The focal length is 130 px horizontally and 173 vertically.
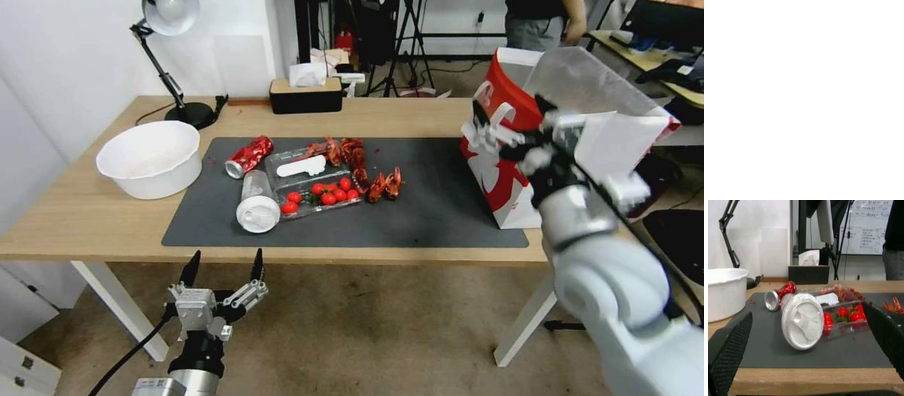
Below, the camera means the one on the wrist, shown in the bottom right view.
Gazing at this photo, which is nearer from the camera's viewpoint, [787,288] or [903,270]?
[787,288]

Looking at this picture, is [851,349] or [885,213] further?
[885,213]

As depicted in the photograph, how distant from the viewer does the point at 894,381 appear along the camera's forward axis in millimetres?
242

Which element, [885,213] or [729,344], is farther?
[885,213]

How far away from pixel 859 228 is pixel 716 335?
2.864 meters

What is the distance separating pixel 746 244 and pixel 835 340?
72.0 cm

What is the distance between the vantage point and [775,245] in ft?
2.635

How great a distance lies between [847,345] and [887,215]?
2.807 m

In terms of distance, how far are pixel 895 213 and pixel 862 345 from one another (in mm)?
1252

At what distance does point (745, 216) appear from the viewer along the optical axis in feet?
2.486

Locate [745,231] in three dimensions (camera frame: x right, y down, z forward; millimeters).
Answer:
(-365, -304, 775)

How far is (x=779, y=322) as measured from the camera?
15.56 inches

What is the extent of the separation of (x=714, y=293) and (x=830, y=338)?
329mm

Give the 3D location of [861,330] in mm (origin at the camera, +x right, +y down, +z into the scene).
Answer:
(147, 65, 367)

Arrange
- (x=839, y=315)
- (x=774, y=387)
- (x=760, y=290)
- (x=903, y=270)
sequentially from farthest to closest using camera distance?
(x=903, y=270)
(x=760, y=290)
(x=839, y=315)
(x=774, y=387)

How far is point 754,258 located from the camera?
32.04 inches

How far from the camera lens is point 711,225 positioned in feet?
2.471

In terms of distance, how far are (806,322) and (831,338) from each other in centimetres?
9.7

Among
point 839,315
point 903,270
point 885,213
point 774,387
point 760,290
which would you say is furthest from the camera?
point 885,213

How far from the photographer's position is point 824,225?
136.1 cm

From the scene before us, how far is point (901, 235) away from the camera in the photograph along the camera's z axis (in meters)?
1.189

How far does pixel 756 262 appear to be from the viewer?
0.820m

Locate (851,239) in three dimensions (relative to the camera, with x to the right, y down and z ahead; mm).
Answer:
(851, -843, 2599)
